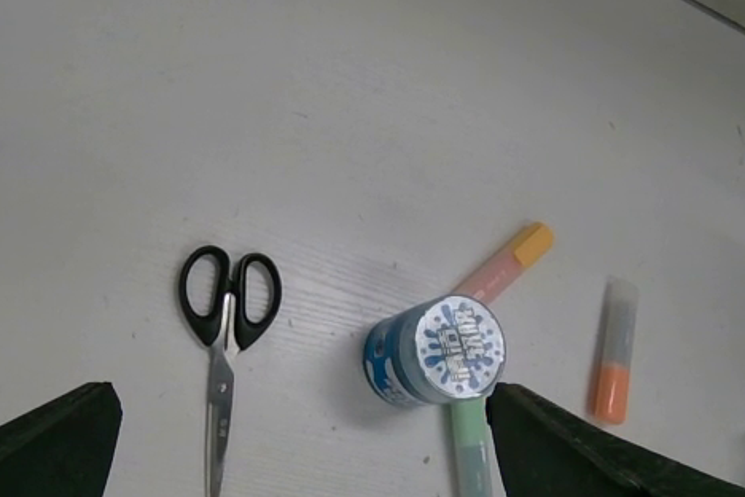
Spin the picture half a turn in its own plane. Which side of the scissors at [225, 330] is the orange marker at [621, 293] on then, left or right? left
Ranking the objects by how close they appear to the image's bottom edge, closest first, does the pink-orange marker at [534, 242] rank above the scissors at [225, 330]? no
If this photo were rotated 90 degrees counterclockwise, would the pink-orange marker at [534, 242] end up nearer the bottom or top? top
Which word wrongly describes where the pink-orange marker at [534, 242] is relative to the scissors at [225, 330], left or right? left
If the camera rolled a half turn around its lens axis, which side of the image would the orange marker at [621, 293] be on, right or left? left
